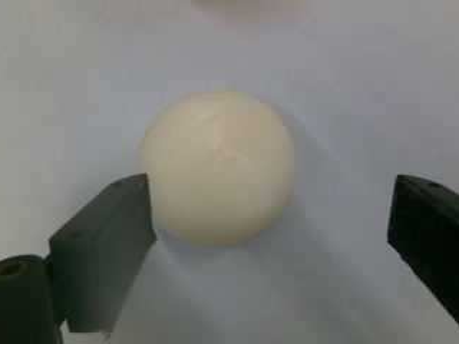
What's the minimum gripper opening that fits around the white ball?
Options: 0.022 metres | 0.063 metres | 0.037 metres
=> 0.063 metres
